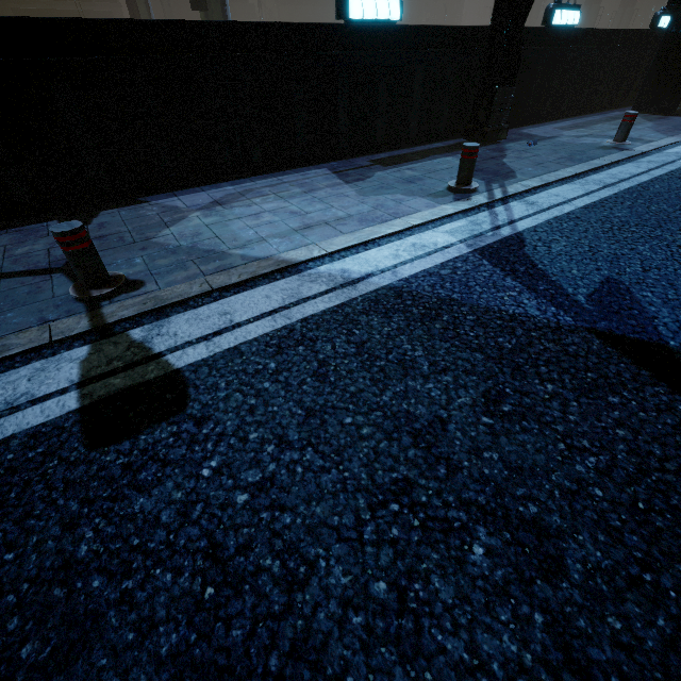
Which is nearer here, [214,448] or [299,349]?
[214,448]

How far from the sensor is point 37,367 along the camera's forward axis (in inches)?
95.4

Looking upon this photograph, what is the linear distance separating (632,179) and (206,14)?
1907 cm

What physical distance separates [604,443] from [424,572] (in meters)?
1.26

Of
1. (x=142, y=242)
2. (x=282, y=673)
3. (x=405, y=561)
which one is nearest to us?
(x=282, y=673)

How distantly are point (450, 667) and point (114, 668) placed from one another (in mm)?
1192

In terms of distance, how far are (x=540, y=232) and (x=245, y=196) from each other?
4.06 meters

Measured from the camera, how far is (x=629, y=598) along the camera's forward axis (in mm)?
1342

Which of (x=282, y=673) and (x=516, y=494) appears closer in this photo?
(x=282, y=673)

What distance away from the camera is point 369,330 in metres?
2.65

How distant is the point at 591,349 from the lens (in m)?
2.44

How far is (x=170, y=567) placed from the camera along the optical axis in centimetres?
145

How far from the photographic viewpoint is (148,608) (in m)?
1.34

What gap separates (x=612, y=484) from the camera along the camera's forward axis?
1690 mm

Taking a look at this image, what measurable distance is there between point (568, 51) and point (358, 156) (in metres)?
6.90

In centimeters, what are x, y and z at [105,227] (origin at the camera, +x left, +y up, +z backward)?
(297, 144, -432)

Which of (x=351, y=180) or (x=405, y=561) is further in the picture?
(x=351, y=180)

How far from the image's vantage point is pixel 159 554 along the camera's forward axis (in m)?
1.48

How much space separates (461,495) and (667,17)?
1711 cm

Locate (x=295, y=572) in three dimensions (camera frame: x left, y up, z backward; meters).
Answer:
(0.19, -0.97, -1.42)

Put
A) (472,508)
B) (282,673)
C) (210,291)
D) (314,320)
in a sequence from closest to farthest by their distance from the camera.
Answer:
(282,673) < (472,508) < (314,320) < (210,291)

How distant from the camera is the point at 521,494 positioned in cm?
166

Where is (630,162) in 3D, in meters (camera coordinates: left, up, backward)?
(-5.47, 3.36, -6.42)
